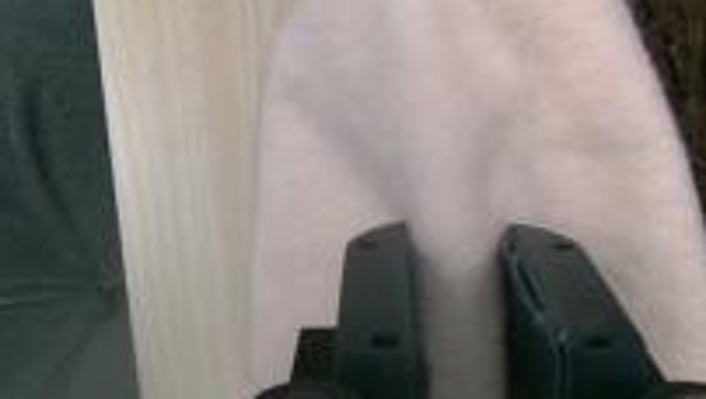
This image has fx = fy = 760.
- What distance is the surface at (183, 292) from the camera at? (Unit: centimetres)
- Close to 25.2 cm.
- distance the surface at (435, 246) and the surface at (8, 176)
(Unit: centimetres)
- Close to 30.5 cm.
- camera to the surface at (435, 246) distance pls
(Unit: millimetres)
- 108 mm, roughly.
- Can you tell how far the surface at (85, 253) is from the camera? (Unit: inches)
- 14.4 in.
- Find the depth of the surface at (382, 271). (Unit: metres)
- Approximately 0.093 m.
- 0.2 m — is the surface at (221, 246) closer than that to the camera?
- no
